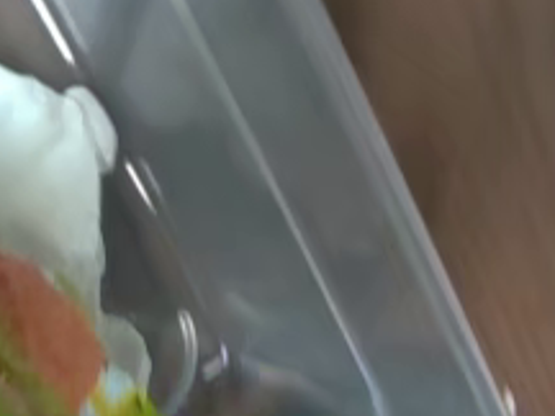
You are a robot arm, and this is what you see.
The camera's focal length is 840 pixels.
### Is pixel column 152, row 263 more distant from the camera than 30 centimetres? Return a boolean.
false

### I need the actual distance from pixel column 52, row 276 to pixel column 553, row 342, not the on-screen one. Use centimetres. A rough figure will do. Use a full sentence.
Between pixel column 52, row 276 and pixel column 553, row 342, the distance is 20 centimetres.

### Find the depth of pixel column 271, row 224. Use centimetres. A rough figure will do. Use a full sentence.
Measured from the camera, pixel column 271, row 224 is 19 centimetres away.

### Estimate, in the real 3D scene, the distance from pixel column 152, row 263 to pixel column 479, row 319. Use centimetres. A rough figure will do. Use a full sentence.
The actual distance between pixel column 152, row 263 and pixel column 479, row 319 is close to 12 centimetres.

